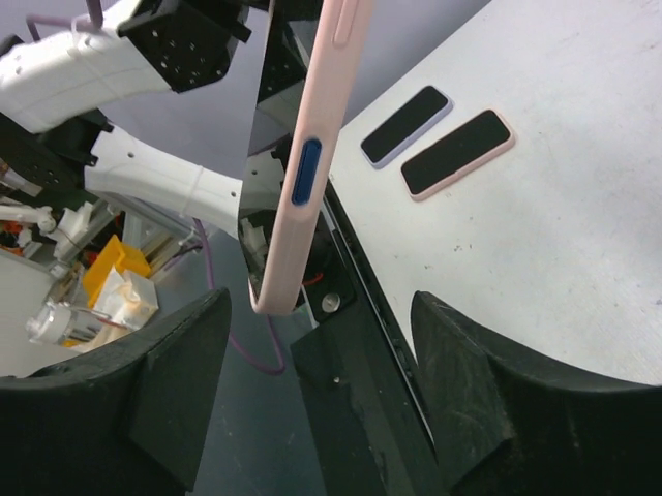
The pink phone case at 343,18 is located 4 inches from the end effector's fingertips.
